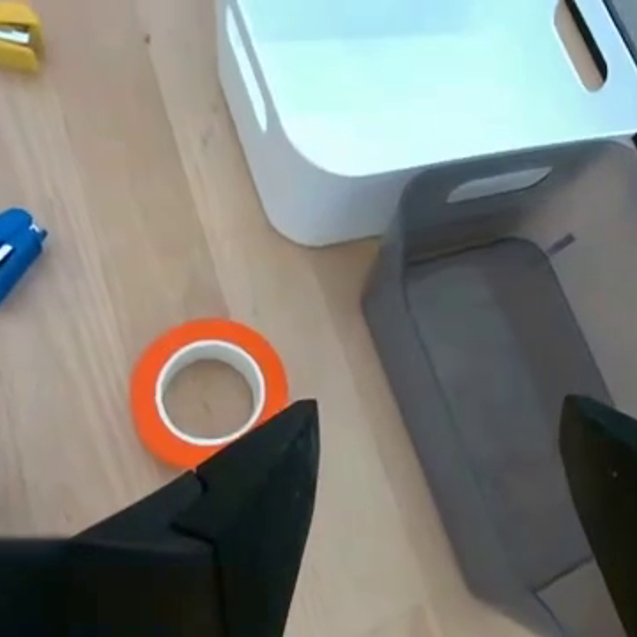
Turn this photo upside down. Is the orange tape roll then to the right or left of the gripper? right
If I nudge the orange tape roll horizontally to increase its separation from the gripper, does it move left or right? left
